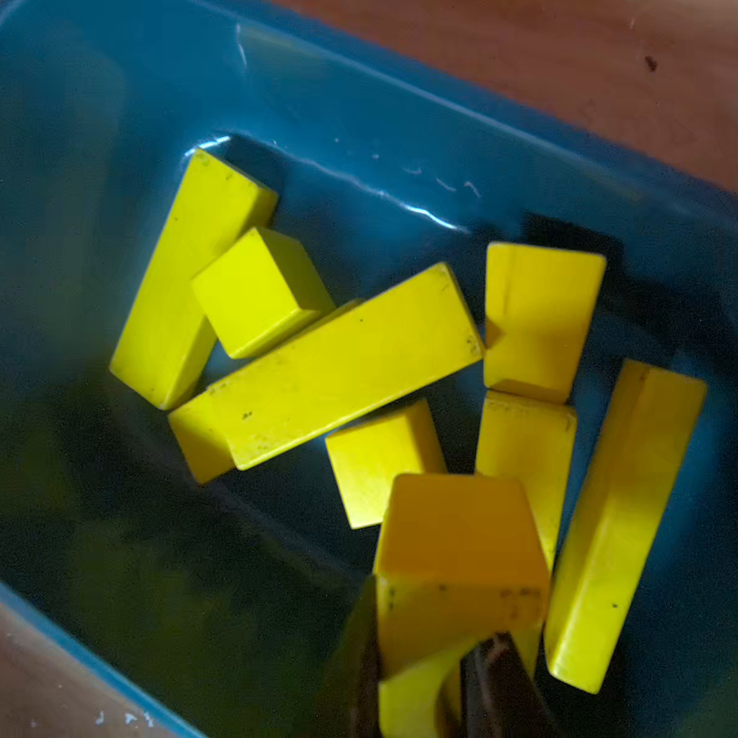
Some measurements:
### Jaw opening for the yellow building block at pixel 327,371?
3.2 cm

### How far is the short yellow block at pixel 459,543 away from the blue bin at pixel 39,128?
16.8 cm

### Work out how far the yellow building block at pixel 327,371 is from the camera's viewpoint.
13.3 cm

